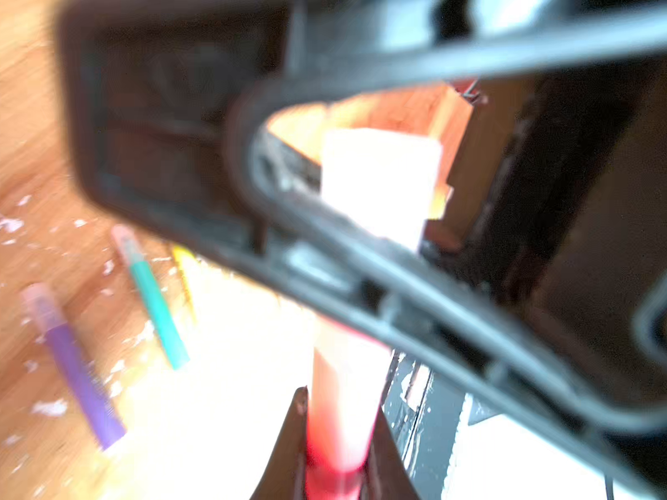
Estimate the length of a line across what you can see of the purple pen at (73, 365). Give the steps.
True span ~ 12.8 cm
Edges: (31, 285), (115, 442)
Span in the image = sqrt((115 - 31)**2 + (442 - 285)**2) = 178 px
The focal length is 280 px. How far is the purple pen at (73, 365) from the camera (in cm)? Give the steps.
Distance from the camera = focal length * true span / span in the image = 280 * 12.8 / 178 = 20.1 cm
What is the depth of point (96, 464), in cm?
20.9
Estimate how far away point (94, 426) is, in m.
0.21
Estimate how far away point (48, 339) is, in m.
0.21
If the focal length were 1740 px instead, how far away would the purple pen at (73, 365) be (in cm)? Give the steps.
Distance from the camera = focal length * true span / span in the image = 1740 * 12.8 / 178 = 125.1 cm
